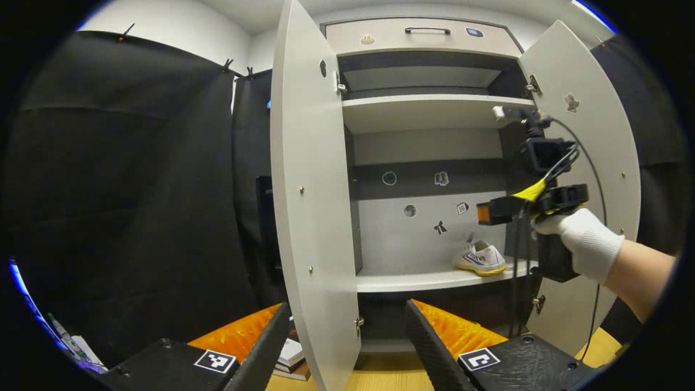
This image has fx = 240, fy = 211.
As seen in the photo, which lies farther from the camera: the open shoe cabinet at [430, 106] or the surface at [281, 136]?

the open shoe cabinet at [430, 106]

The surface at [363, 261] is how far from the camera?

70 cm

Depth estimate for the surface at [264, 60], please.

138 cm

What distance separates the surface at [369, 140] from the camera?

70 cm

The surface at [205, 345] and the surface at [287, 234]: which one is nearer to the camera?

the surface at [205, 345]

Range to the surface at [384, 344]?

43 cm

